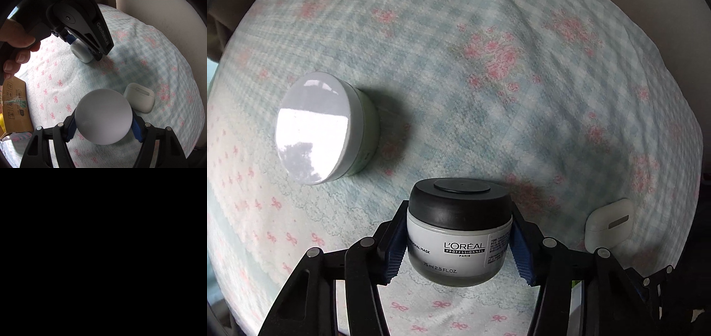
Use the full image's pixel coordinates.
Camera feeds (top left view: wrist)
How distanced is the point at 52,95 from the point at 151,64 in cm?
23.4

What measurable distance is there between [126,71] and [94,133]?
12.8 centimetres

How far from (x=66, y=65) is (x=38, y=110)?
5.26 inches

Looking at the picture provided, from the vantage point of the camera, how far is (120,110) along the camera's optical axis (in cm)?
8.3

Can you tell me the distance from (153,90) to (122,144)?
0.394ft

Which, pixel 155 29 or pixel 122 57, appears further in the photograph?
pixel 155 29

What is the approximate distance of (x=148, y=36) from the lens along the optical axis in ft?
0.600

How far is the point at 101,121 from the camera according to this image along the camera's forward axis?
8.0cm

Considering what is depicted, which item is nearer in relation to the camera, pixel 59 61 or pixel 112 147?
pixel 112 147

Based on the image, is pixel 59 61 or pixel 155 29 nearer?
pixel 59 61

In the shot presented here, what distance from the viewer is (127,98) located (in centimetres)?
12.8

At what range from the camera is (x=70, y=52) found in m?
0.180

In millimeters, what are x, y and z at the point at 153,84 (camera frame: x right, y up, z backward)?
(104, 8, -142)

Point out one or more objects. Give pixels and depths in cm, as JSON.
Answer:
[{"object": "matte white ball", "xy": [103, 116], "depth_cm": 8.2}]

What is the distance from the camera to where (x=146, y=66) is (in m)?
0.154

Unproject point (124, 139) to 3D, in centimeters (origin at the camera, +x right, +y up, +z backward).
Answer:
(3.5, -8.8, -11.5)

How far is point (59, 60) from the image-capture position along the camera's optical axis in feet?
0.575

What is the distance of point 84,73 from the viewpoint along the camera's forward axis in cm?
16.1
